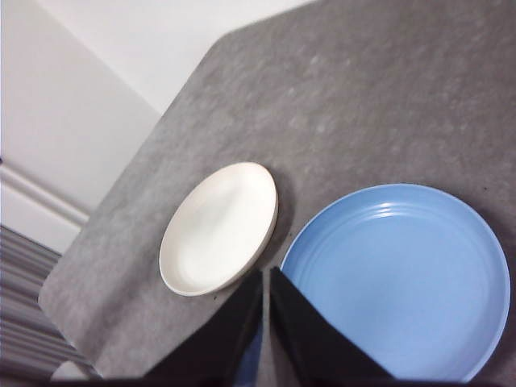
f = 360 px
- hand lateral shift for the blue plate at (398, 262): 5 inches right
- measured fingertip distance to the white plate at (219, 230): 16 inches
- the blue plate at (398, 262) approach-axis distance ahead of gripper: 7 inches
